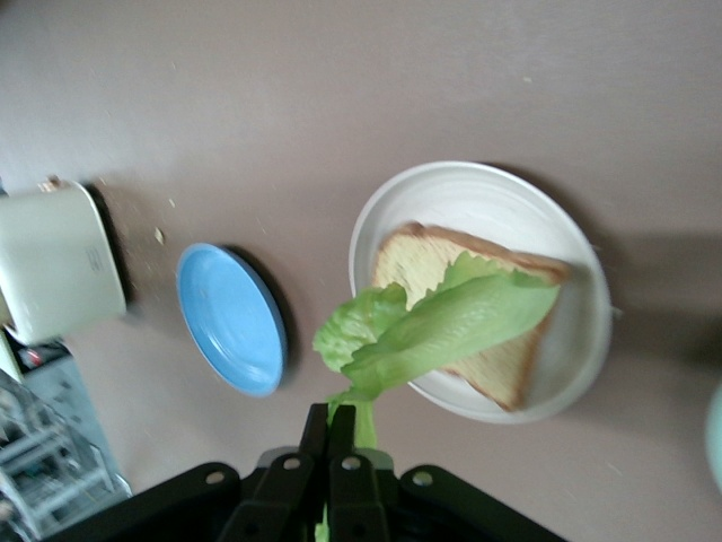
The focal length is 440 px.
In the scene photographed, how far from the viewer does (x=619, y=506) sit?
0.32 meters

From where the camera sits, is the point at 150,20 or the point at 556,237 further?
the point at 150,20

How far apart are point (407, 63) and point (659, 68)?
15.5cm

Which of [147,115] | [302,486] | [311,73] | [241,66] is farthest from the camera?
[147,115]

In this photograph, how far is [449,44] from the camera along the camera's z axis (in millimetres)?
287

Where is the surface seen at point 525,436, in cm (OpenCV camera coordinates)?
(13.0, 13.2, 35.1)

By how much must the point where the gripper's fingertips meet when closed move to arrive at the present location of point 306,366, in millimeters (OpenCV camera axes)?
(-56, 48, 339)

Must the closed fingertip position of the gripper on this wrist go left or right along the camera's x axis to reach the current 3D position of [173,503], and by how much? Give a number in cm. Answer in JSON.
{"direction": "left", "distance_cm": 3.3}

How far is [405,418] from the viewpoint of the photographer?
430 mm

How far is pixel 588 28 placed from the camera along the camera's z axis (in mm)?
239

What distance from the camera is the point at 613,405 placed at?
0.30 meters

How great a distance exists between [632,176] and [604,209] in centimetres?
2.4

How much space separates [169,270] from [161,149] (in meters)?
0.18

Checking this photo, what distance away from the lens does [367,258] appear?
36.5cm

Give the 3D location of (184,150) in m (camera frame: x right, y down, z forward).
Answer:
(-0.213, -0.145, 0.515)

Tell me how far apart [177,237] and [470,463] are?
1.506 ft

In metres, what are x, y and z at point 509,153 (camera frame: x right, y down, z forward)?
(0.096, -0.079, 0.286)

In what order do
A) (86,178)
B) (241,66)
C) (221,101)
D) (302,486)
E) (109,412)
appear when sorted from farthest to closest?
1. (109,412)
2. (86,178)
3. (221,101)
4. (241,66)
5. (302,486)

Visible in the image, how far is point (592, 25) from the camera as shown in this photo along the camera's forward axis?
23.7cm

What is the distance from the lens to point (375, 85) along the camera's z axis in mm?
331

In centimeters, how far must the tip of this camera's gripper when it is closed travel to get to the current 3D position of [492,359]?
18.3

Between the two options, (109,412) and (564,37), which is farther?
(109,412)

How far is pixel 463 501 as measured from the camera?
0.10 m

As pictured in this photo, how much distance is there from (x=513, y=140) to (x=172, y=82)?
39.6cm

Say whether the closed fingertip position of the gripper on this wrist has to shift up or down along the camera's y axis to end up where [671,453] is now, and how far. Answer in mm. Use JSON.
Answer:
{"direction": "down", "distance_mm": 58}

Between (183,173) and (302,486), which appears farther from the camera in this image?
(183,173)

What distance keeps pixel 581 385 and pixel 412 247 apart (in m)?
0.15
